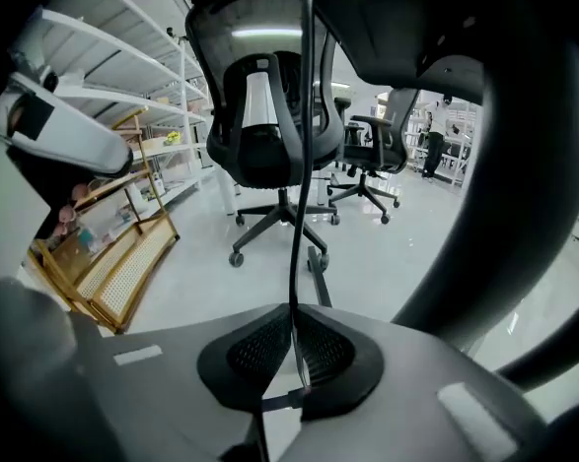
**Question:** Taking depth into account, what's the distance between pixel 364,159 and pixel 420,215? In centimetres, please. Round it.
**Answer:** 72

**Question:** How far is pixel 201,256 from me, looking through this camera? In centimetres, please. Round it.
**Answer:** 72

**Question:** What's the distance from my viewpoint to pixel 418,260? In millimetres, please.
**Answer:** 594

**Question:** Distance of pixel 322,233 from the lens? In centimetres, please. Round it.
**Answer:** 83

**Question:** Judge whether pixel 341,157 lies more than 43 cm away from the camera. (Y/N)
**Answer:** Y

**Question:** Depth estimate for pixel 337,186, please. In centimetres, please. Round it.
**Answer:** 126

